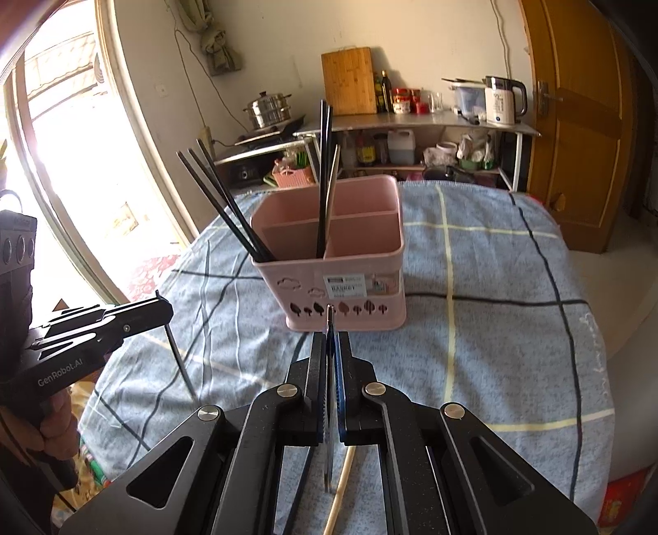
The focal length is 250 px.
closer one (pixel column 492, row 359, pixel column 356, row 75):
pixel column 492, row 359
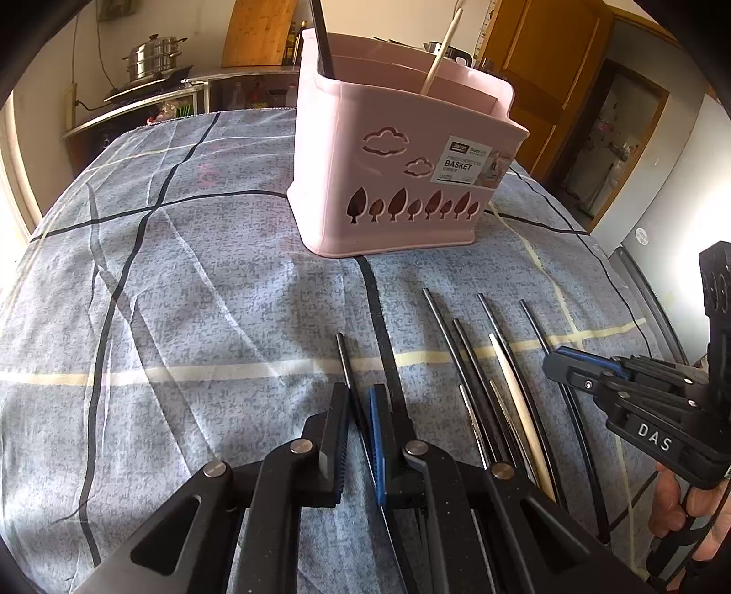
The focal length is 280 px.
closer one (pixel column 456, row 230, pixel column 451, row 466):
pixel column 451, row 466
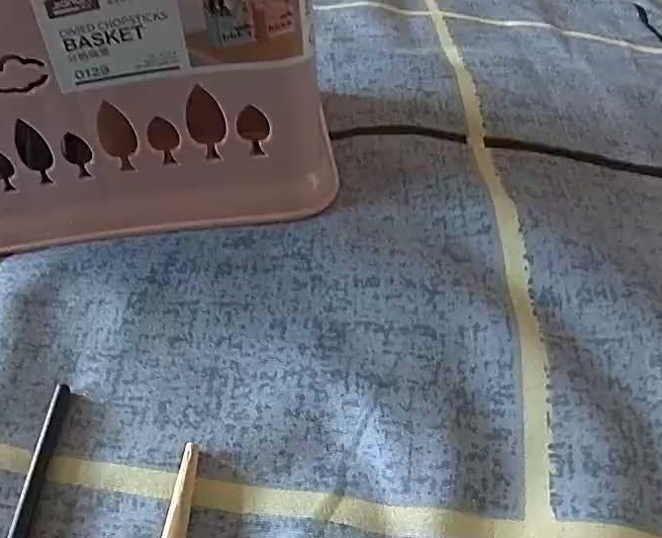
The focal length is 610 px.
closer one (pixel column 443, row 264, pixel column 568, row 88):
pixel column 443, row 264
